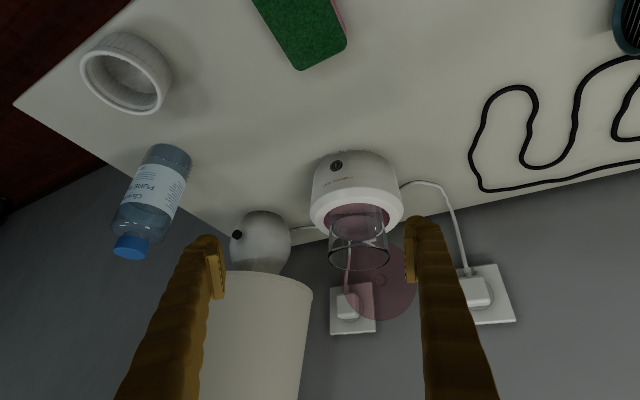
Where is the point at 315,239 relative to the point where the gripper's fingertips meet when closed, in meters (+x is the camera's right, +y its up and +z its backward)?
(-0.005, -0.047, -0.390)

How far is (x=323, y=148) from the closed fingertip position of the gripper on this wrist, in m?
0.199

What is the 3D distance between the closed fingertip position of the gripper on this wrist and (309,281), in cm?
37.7

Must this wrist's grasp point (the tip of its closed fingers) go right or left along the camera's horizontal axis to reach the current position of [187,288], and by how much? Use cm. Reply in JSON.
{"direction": "left", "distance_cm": 6.3}

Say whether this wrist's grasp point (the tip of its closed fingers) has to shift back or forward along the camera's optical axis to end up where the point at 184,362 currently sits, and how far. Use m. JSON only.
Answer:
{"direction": "back", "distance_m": 0.132}

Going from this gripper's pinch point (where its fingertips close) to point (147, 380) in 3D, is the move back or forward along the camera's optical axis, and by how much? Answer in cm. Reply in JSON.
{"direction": "back", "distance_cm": 14.4}

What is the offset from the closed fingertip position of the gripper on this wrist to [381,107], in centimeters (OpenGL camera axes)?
(7.8, 14.9, -10.8)

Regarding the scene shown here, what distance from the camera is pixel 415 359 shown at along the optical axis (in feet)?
1.398

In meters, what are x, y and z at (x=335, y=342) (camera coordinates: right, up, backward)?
(0.027, -0.247, -0.495)

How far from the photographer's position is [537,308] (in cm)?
39.0

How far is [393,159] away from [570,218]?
0.283 metres

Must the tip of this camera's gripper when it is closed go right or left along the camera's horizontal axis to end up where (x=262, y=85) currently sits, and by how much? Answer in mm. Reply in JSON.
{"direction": "left", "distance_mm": 59}

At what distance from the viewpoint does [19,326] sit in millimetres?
1092

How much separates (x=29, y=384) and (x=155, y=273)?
1.684ft

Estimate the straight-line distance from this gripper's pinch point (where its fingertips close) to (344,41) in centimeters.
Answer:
18.1

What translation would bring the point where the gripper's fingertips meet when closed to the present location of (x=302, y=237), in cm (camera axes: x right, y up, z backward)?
(-3.2, -4.2, -38.4)

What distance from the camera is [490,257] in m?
0.450

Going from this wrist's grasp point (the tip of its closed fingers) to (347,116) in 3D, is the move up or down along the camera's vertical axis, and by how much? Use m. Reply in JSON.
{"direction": "up", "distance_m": 0.141}

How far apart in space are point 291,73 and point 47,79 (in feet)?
0.895

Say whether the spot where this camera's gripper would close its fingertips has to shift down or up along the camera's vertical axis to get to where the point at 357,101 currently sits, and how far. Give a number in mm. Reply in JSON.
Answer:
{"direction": "up", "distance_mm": 154}
